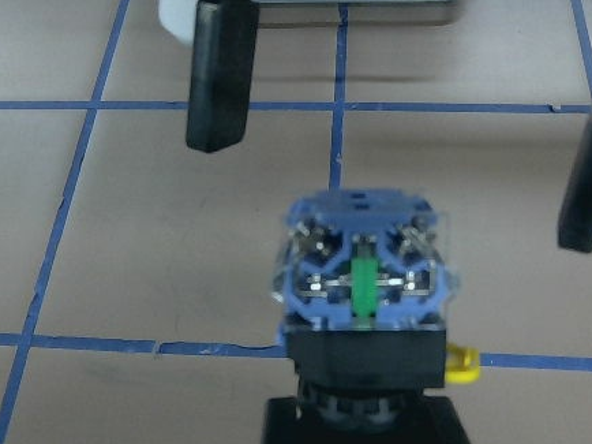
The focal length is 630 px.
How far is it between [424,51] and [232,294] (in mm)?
307

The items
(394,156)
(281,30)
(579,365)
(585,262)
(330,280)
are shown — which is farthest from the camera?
(281,30)

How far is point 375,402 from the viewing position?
13.2cm

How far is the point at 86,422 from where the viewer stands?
471mm

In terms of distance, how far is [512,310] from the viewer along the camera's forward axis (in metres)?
0.486

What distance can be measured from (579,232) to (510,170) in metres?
0.411

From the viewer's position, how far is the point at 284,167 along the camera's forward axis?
1.853 ft

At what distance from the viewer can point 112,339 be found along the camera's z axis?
1.639 ft

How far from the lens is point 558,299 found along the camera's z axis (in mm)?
487

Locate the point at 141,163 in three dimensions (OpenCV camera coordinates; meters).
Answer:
(-0.141, -0.054, 0.578)

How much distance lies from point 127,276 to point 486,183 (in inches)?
12.30

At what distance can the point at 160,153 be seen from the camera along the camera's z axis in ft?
1.909

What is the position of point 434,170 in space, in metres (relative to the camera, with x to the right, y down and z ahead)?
(0.121, -0.045, 0.551)

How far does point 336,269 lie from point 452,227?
0.418 meters

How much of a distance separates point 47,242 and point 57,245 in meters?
0.011

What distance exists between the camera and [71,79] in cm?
63.4

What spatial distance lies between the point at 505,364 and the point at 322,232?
0.386 meters

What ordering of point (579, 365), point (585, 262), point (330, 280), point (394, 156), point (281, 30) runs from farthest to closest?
point (281, 30), point (394, 156), point (585, 262), point (579, 365), point (330, 280)

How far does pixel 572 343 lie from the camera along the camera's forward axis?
47.0 cm

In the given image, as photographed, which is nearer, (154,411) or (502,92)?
(154,411)

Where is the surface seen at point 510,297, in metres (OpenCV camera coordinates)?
(0.167, 0.058, 0.491)

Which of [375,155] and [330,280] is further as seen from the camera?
[375,155]

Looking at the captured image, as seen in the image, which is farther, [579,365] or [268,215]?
[268,215]
